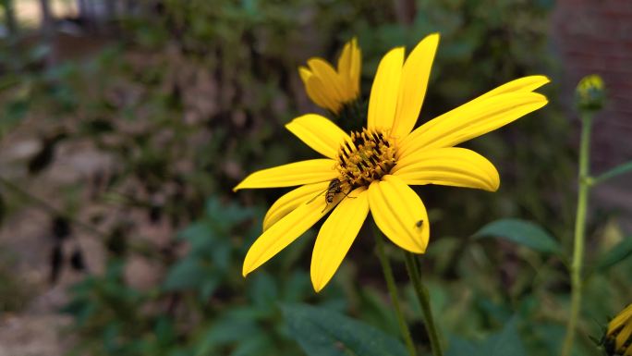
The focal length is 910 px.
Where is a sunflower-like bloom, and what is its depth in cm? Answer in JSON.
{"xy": [382, 165], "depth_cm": 22.1}
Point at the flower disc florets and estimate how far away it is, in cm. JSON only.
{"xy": [365, 158], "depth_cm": 21.5}
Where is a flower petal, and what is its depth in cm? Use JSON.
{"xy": [471, 120], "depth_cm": 20.0}
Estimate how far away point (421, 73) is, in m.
0.213
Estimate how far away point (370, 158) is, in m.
0.219
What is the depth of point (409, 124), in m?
0.220
